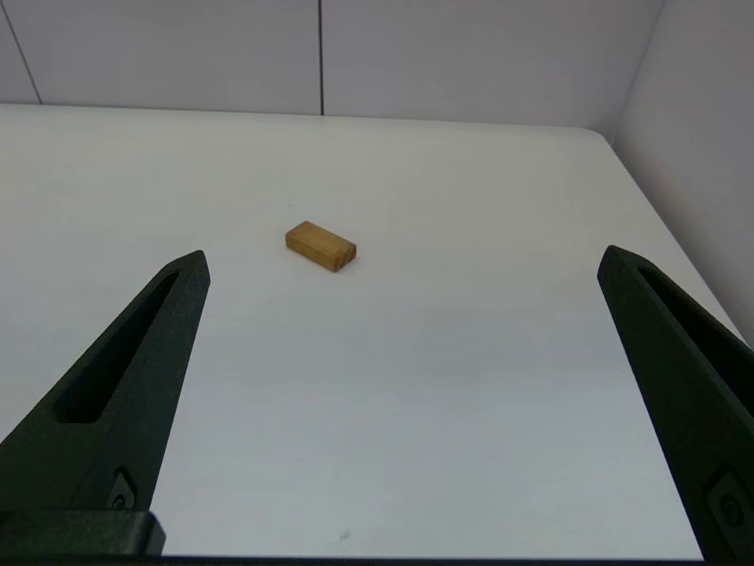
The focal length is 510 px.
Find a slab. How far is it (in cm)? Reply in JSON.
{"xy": [321, 246], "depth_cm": 43.4}
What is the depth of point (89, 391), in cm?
8.5
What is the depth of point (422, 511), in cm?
28.2
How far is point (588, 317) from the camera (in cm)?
40.4
